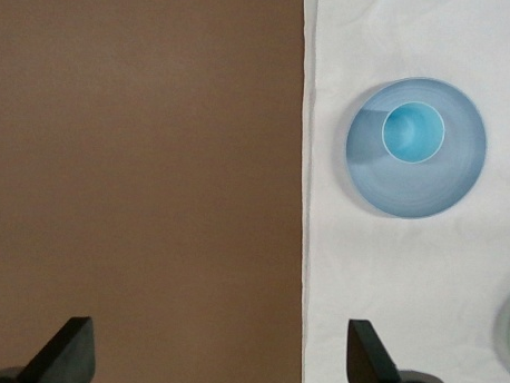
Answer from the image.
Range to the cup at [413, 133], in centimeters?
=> ~60.9 cm
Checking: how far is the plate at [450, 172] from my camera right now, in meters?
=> ~0.617 m
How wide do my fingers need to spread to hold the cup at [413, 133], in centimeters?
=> ~8.1 cm
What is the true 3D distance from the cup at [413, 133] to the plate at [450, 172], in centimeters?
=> ~7.9 cm
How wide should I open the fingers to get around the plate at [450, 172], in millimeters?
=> ~199 mm
